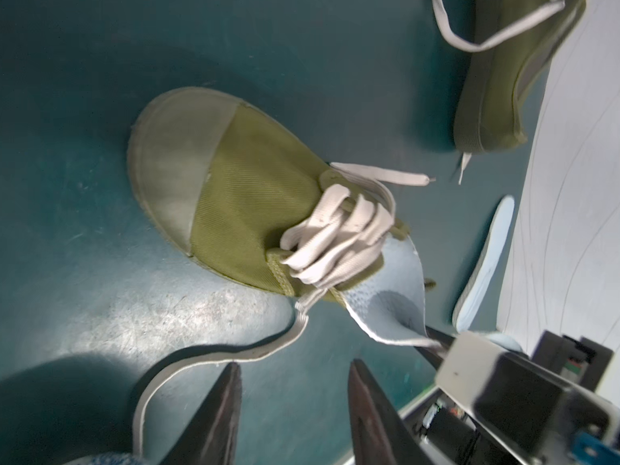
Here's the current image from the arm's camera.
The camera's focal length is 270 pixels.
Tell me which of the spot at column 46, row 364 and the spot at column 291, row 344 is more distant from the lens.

the spot at column 291, row 344

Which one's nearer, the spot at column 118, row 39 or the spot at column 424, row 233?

the spot at column 118, row 39

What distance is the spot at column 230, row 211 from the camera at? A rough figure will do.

around 14 cm

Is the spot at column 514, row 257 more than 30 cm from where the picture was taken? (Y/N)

Y

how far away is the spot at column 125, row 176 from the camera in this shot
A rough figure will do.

around 15 cm

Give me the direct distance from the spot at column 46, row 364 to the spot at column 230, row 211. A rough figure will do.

around 13 cm

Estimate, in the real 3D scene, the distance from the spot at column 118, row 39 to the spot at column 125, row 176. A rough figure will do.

around 7 cm

